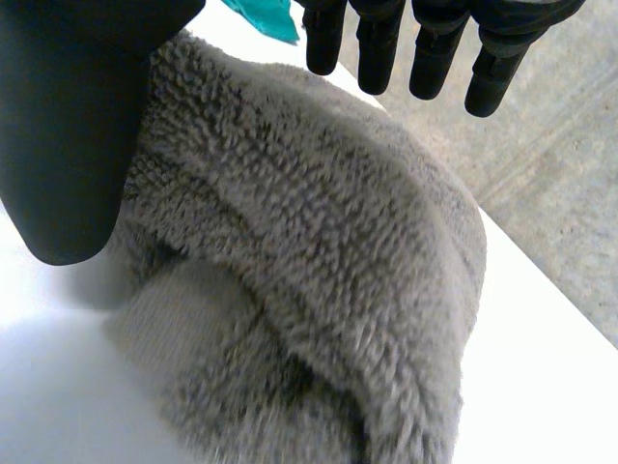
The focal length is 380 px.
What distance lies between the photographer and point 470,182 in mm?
612

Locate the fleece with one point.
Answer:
(319,262)

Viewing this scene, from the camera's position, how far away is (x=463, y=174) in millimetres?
621
